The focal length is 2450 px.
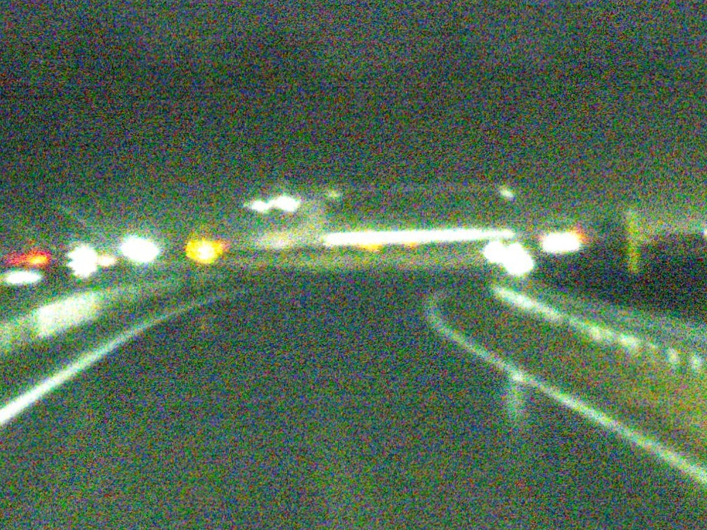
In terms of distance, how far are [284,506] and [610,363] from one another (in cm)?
1408

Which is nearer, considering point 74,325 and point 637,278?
point 74,325

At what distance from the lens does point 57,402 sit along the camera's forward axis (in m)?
22.8

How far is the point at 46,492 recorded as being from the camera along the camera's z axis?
580 inches

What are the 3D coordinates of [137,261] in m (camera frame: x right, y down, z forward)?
(-3.73, -0.06, 42.30)

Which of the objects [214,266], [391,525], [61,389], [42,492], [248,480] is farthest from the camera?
[214,266]

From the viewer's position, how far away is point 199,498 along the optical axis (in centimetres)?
1453

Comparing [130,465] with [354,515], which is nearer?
[354,515]

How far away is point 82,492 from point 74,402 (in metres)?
8.02

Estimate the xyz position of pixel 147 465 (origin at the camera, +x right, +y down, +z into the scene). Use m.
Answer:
(-1.41, 1.37, 16.79)

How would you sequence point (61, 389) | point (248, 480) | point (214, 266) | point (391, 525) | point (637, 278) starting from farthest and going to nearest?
point (214, 266), point (637, 278), point (61, 389), point (248, 480), point (391, 525)

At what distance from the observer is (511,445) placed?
1896 centimetres

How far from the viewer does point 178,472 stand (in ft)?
53.1

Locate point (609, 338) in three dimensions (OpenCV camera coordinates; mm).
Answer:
(3215, 918, 30962)

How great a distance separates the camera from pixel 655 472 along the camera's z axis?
15.7m

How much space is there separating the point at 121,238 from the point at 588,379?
17196 mm

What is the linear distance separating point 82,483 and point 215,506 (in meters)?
1.11

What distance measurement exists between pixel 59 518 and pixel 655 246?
36434mm

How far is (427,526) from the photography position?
526 inches

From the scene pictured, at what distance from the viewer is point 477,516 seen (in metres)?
13.8

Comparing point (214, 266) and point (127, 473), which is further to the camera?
point (214, 266)

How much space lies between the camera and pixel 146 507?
14.2 m

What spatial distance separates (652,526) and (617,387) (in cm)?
1158
